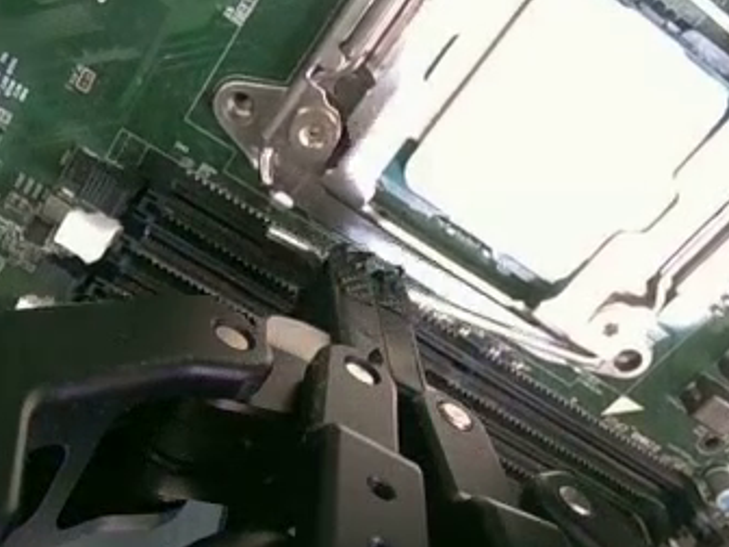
the spot at pixel (320,372) depth estimate: 11.7 cm.
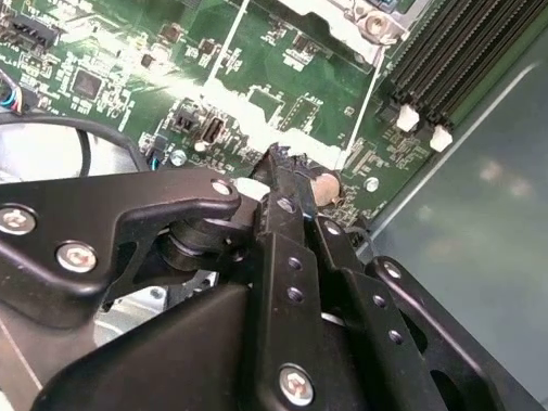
the spot at pixel (372,189) depth estimate: 23.1 cm.
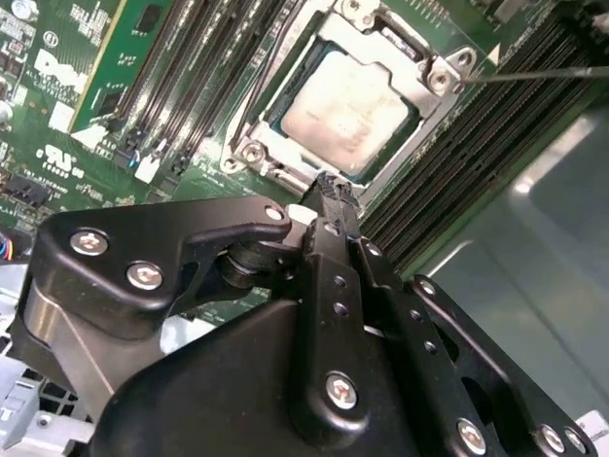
the spot at pixel (65,422) depth estimate: 15.5 cm.
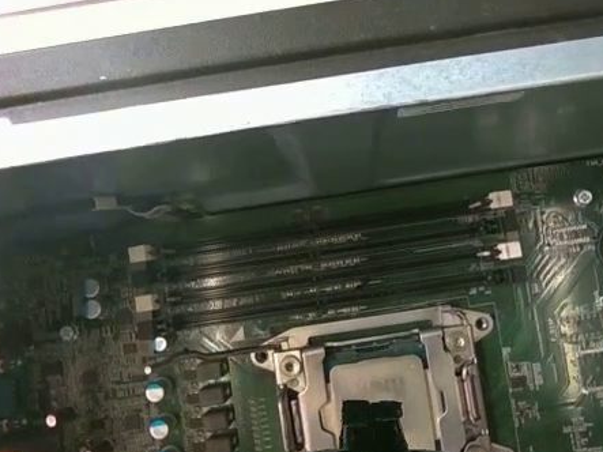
the spot at pixel (343,373) depth estimate: 22.0 cm.
